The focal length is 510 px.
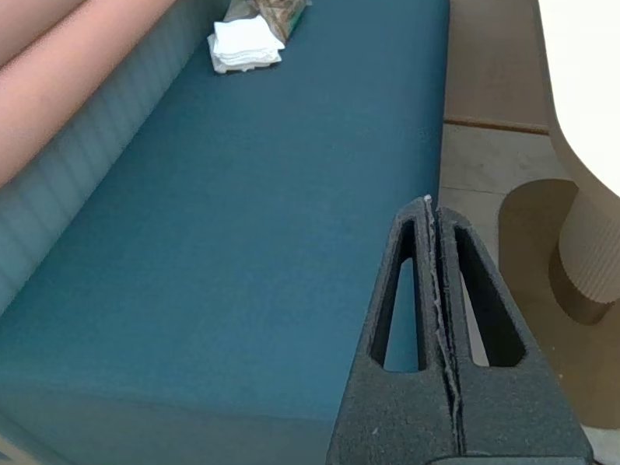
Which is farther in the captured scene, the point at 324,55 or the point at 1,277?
the point at 324,55

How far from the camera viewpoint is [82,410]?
25.43 inches

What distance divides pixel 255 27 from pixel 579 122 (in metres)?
0.799

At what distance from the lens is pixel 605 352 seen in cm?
99.5

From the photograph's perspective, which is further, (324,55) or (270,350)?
(324,55)

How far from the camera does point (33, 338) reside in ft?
2.102

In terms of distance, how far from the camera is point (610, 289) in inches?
36.55

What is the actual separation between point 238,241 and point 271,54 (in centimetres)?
46.9

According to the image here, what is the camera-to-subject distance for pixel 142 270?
27.37 inches

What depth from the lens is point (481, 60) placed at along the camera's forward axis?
1487 millimetres

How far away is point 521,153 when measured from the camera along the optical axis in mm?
1532

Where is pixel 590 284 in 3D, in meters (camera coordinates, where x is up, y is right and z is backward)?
(-0.105, 0.556, -0.941)

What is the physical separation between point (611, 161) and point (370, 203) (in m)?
0.416

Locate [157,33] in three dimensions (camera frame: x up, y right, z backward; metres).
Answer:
(0.347, -0.261, -0.933)

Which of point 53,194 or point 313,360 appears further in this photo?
point 53,194

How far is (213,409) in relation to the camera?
582 millimetres

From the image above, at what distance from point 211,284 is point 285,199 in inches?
6.87

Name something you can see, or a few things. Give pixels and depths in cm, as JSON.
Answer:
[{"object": "bench seat", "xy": [232, 224], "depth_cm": 74.1}]
